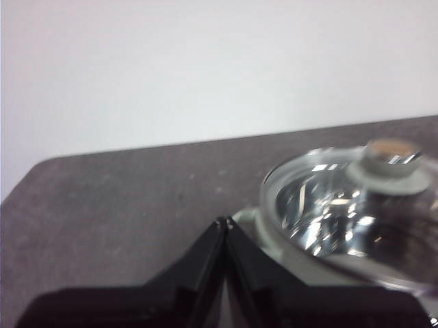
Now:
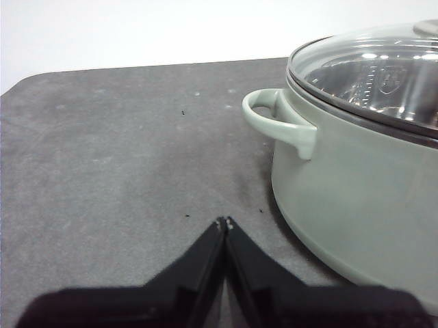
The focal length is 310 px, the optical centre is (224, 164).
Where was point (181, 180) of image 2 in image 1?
hidden
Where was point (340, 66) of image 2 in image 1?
[302, 178]
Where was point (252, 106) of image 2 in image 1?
hidden
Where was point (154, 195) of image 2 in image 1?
hidden
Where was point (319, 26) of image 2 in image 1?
[295, 107]
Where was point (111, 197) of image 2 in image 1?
hidden
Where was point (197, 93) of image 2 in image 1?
[192, 176]
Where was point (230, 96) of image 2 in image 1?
[221, 177]
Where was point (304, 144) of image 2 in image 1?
hidden
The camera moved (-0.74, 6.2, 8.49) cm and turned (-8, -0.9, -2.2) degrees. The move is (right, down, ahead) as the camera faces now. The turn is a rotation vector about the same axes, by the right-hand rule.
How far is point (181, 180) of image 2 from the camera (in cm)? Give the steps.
In image 1: hidden, so can't triangulate
Estimated depth ≈ 35.4 cm
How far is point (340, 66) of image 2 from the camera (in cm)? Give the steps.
In image 1: (302, 178)
Lens distortion: small
With the camera's turn undone = (302, 178) rotated by (8, 0.9, 2.2) degrees = (308, 138)
Disparity in y = 138 − 66 = 72 px
Pixels from centre = 138 − 164 = -26 px
Depth = (focal length × move down − pixels from centre × move ahead) ÷ disparity = (310 × 6.2 − (-26) × 8.49) ÷ 72 = (1922 − (-220.74)) ÷ 72 = 2142.74 ÷ 72 = 29.8 cm
